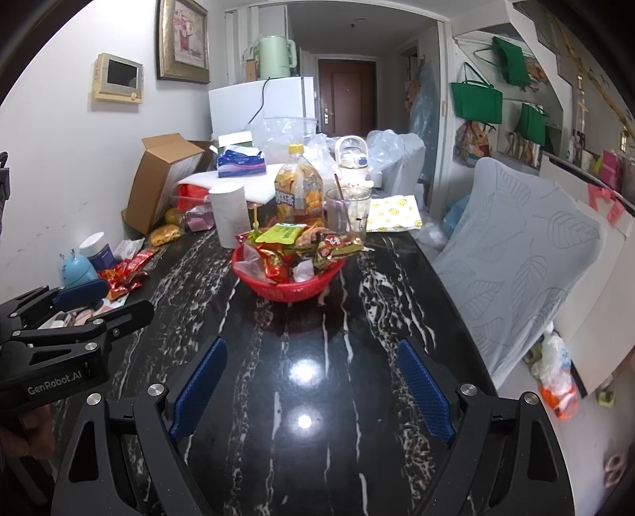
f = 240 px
The real-world distance between point (108, 301) and the white fridge near (287, 101) is approximately 41.8 inches.
The distance from the camera to the brown door near (346, 95) comes out to 122.2 inches.
Measured from the camera, the closer of the white fridge near (287, 101) and point (108, 301) is point (108, 301).
Of point (281, 432) and point (493, 247), the one in front from the camera's view is point (281, 432).
The camera sees point (433, 252) at a depth of 65.6 inches.
